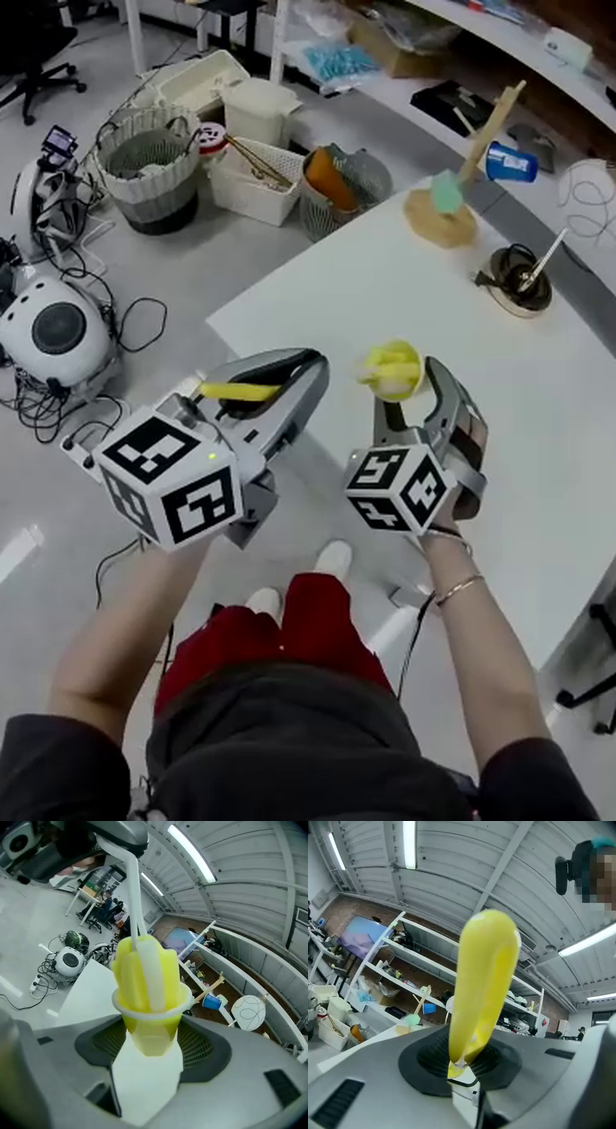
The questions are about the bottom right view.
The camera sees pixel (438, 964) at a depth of 124cm.
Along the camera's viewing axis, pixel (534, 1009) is 174cm out.
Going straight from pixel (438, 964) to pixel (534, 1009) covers 208cm.
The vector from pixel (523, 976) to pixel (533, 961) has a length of 57cm.
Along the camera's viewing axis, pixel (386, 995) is 104cm out.
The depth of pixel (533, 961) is 213cm.
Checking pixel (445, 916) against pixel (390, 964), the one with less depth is pixel (390, 964).
